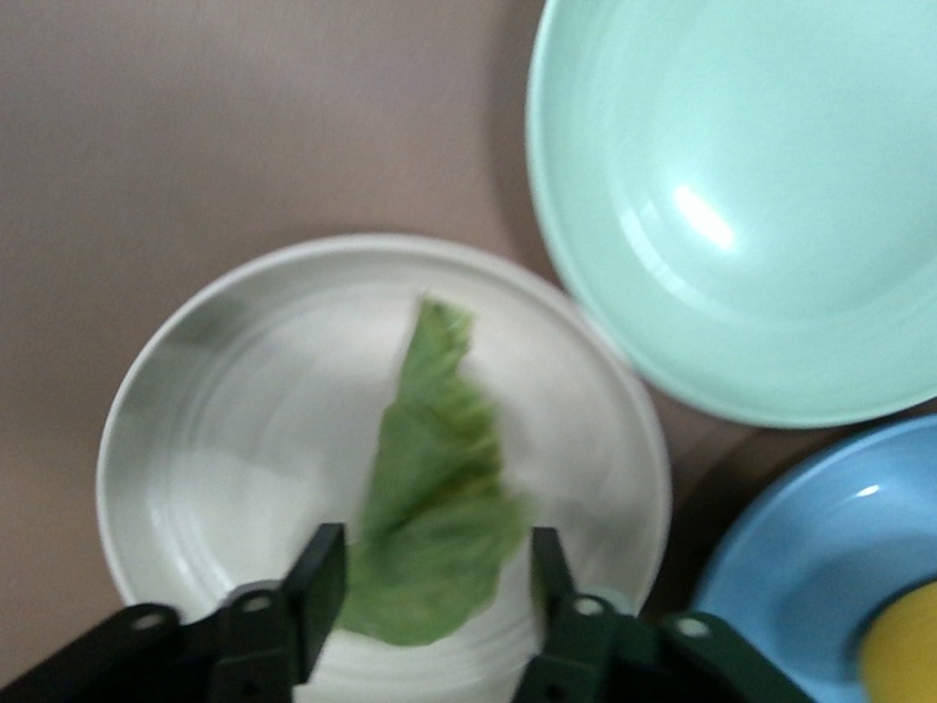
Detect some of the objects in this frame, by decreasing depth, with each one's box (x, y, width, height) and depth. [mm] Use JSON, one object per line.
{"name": "blue bowl", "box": [694, 416, 243, 287], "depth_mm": 221}
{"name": "white plate", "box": [98, 234, 571, 469], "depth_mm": 199}
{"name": "green lettuce leaf", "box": [338, 299, 192, 347], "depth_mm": 198}
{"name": "mint green bowl", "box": [527, 0, 410, 428], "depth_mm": 188}

